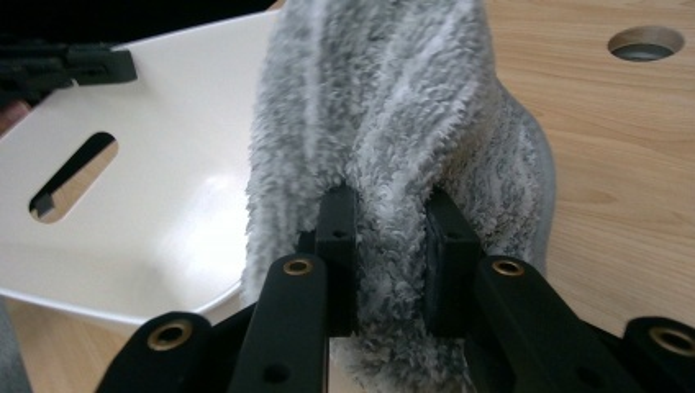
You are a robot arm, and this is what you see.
Euclidean distance pixel (133, 274) to pixel (687, 207) (centimeters):
41.9
Euclidean distance pixel (192, 238) to pixel (33, 61) (centimeters):
18.6
Euclidean distance pixel (22, 210) to pixel (28, 236) (centimeters):
2.0
pixel (395, 287)/pixel (33, 61) closer to camera:
pixel (395, 287)
pixel (192, 238) rearward offset from pixel (22, 210) (centimeters):
7.4
deeper object, pixel (687, 207) vs pixel (133, 274):
pixel (133, 274)
